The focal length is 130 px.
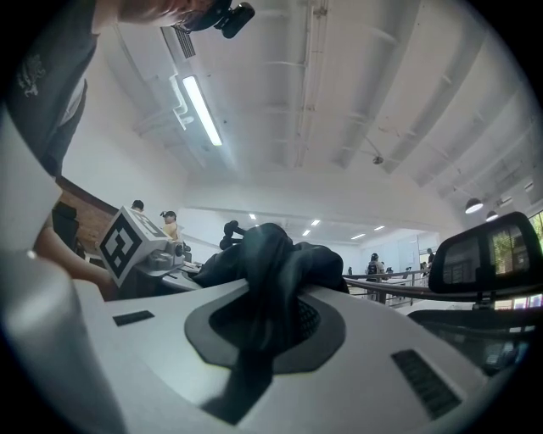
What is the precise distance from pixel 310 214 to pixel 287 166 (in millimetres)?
1291

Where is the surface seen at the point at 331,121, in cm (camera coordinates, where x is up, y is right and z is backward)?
(170.0, 107.4, -191.9)

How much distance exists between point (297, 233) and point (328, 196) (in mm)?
3564

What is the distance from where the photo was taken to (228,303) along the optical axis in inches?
2.78

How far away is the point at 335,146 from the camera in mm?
2426

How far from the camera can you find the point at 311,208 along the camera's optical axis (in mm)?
2719

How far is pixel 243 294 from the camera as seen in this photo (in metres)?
0.084

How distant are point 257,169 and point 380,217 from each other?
3.311 metres

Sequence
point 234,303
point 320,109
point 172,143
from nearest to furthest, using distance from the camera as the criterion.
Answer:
point 234,303
point 320,109
point 172,143

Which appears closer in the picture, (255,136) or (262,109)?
(262,109)

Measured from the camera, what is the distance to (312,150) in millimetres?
2590

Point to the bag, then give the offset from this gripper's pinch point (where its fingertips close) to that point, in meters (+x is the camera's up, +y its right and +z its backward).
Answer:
[266,272], offset (0.009, 0.003, 0.014)

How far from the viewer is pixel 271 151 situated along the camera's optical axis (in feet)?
8.731

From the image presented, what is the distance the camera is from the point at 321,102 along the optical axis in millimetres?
1605

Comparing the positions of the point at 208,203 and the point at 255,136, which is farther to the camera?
the point at 208,203

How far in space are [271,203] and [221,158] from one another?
5.267 feet

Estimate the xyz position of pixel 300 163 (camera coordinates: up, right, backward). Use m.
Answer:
(1.199, 0.658, -2.834)

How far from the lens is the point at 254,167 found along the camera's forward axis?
3030mm
